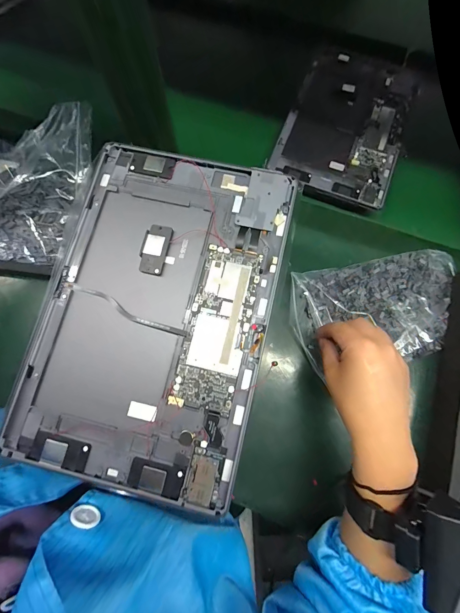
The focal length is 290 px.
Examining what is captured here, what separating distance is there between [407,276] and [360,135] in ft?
0.724

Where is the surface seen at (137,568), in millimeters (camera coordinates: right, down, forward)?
(-59, 168, 187)

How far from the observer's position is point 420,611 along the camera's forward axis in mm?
226

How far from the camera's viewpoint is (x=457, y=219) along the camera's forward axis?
16.03 inches

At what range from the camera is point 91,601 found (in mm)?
158

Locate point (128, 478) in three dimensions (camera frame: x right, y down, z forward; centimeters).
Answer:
(-6.9, 11.8, 20.0)

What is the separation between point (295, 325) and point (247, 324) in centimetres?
16.1

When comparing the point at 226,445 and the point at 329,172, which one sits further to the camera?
the point at 329,172

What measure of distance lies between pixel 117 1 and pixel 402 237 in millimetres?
396

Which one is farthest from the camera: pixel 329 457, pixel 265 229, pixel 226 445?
pixel 329 457

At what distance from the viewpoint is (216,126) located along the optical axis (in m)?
0.463

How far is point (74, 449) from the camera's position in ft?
0.671

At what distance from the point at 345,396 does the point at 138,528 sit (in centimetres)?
19.3

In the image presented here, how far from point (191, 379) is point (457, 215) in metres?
0.435

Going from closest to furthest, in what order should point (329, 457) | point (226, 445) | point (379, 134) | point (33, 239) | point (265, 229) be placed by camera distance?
1. point (226, 445)
2. point (265, 229)
3. point (329, 457)
4. point (33, 239)
5. point (379, 134)

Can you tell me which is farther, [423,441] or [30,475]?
[423,441]

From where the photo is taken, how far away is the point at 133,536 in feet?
0.676

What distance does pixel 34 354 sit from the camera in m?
0.217

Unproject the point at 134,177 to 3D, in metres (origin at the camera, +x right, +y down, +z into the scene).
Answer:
(-0.081, -0.109, 0.247)

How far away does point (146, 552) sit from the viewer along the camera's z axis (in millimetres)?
200

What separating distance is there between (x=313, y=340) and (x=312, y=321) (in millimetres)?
25

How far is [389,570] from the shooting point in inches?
9.16
